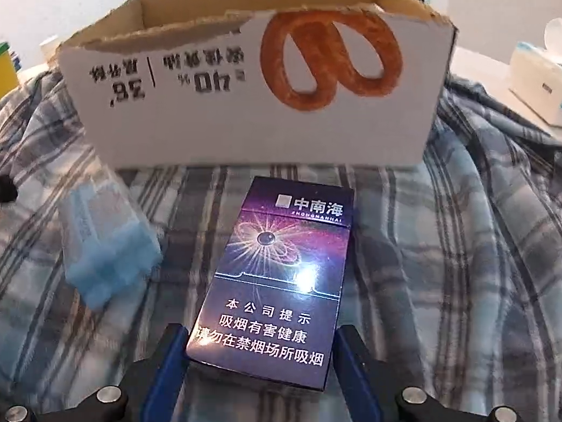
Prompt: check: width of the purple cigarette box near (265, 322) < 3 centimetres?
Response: Nope

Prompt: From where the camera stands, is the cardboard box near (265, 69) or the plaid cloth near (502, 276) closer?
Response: The plaid cloth

